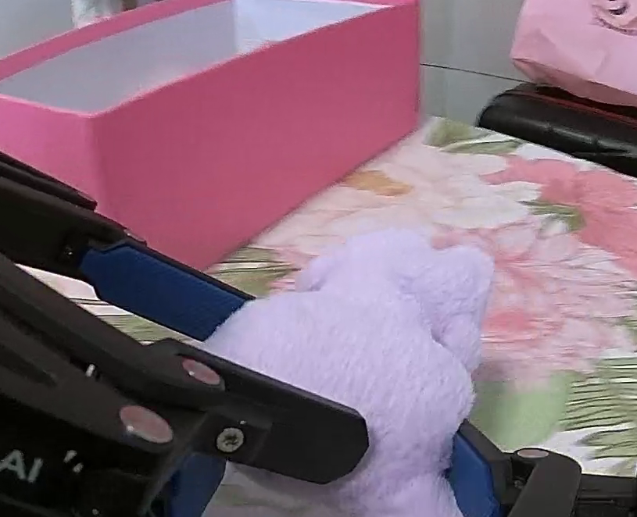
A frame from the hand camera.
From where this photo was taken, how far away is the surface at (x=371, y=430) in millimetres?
approx. 123 millimeters
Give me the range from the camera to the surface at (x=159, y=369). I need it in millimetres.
approx. 86 millimeters
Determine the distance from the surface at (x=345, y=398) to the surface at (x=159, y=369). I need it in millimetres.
approx. 53 millimeters
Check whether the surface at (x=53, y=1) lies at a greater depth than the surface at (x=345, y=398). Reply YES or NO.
YES
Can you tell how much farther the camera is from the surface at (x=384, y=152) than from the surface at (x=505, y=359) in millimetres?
approx. 179 millimeters
